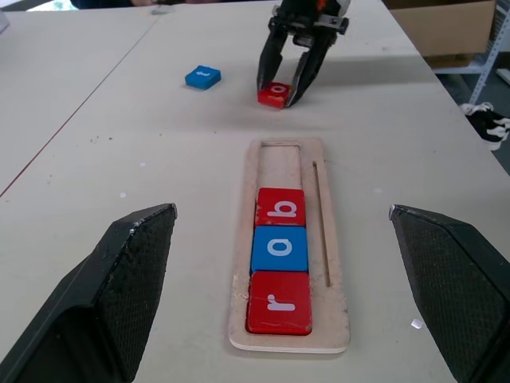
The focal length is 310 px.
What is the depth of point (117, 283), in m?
0.064
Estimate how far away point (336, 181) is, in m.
0.235
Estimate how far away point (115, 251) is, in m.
0.067
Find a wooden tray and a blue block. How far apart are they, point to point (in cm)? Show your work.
Wooden tray: pixel (276, 163), depth ≈ 24.9 cm
Blue block: pixel (280, 249), depth ≈ 18.4 cm
Difference across the image ≈ 5.7 cm
Depth difference = 24.9 - 18.4 = 6.5 cm
Distance = √(difference across the image² + depth difference²) = √(5.7² + 6.5²) = 8.6 cm
